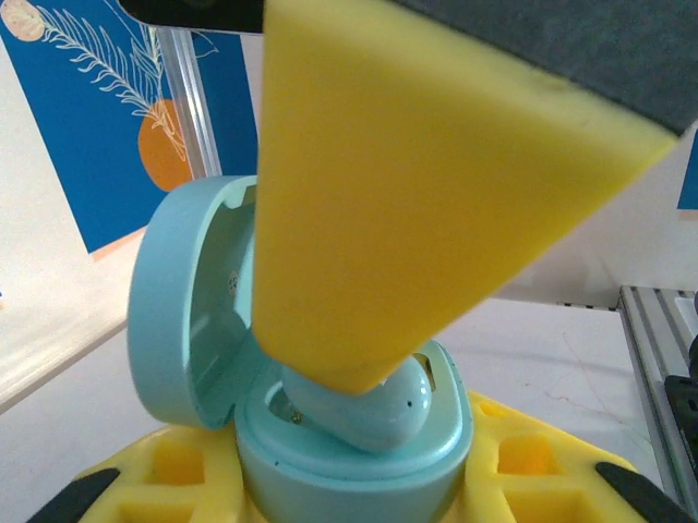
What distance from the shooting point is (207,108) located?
789 millimetres

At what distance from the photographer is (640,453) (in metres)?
0.390

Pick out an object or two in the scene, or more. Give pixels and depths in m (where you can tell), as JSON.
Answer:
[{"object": "pale blue-green earbud", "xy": [376, 420]}, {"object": "charging case", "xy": [436, 440], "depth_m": 0.061}]

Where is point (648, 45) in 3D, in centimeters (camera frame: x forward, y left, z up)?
(3.2, -2.2, 1.6)

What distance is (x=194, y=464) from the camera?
66mm

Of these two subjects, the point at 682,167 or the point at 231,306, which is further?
the point at 682,167

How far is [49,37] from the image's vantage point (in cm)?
56.3

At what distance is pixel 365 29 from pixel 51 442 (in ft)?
1.946

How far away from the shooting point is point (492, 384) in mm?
487

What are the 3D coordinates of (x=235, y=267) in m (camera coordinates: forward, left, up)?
(0.088, 0.024, -0.002)

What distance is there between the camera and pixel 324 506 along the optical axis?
0.056 m

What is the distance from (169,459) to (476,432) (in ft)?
0.160

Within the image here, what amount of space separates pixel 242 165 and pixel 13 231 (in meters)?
0.384

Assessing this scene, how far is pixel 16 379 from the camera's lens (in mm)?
555

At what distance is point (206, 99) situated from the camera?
78.2cm

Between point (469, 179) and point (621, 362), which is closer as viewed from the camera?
point (469, 179)

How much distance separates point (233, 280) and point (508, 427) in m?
0.058

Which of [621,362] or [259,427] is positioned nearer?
[259,427]
